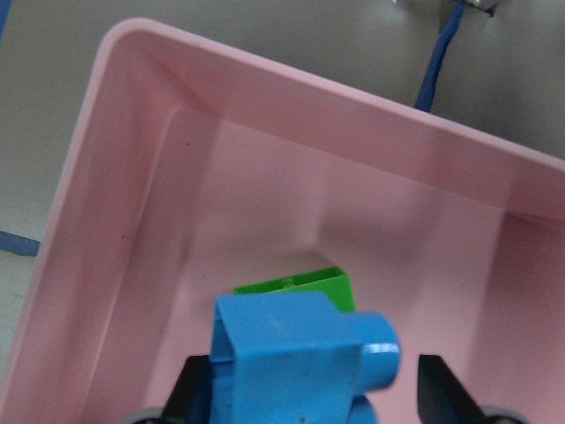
point (329,348) observed depth	13.8cm.
point (362,267) observed depth	27.1cm.
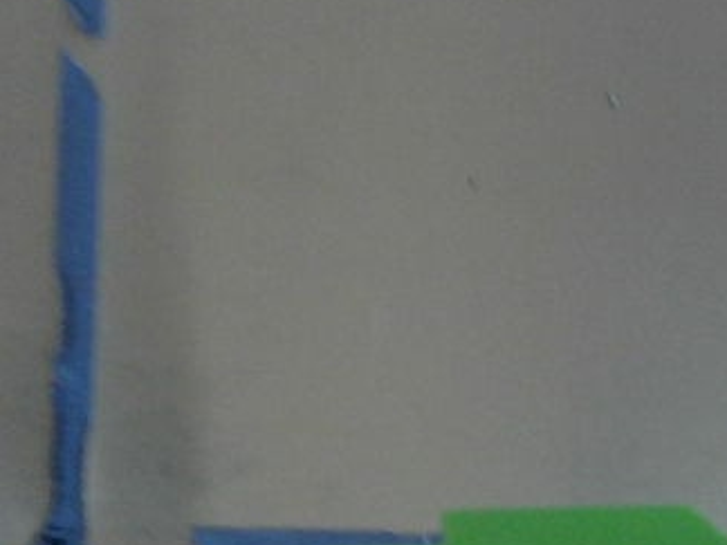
point (656,41) observed depth	27.0cm.
point (606,90) observed depth	26.7cm.
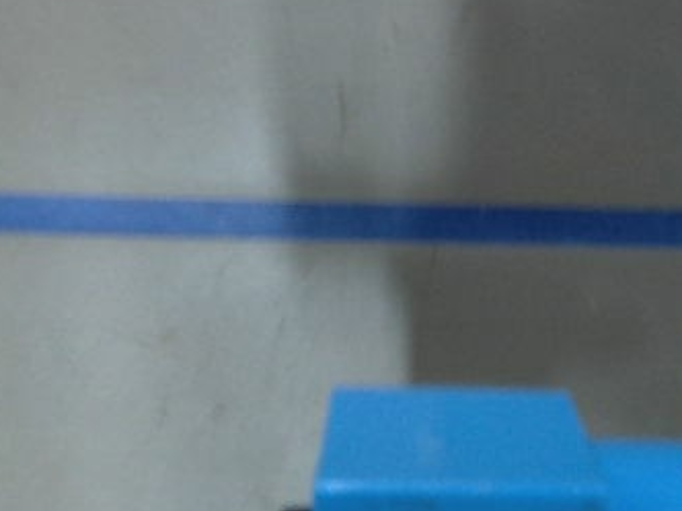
point (46,185) observed depth	24.1cm.
point (652,288) observed depth	23.4cm.
